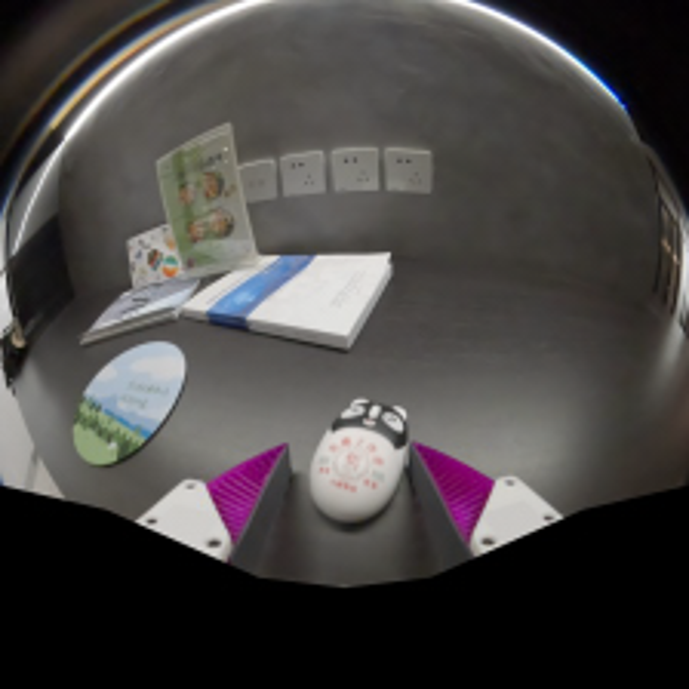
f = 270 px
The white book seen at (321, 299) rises 3.7 cm from the table.
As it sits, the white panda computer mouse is 3.8 cm tall.
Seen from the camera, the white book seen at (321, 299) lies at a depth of 35.8 cm.
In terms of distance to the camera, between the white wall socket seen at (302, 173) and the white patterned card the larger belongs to the white patterned card.
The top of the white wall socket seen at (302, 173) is 23.2 cm above the table.
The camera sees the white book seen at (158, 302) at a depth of 44.3 cm.
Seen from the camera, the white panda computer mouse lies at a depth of 15.4 cm.
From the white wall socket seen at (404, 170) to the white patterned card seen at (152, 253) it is 63.2 cm.
